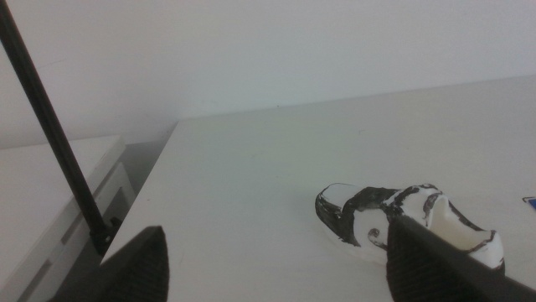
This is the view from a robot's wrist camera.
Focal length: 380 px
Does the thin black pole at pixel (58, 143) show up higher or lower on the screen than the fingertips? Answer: Higher
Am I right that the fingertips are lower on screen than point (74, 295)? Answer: No
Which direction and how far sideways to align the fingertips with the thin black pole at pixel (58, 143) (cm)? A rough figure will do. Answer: Left 24 centimeters
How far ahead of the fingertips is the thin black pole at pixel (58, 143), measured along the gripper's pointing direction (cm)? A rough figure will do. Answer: 31 centimeters
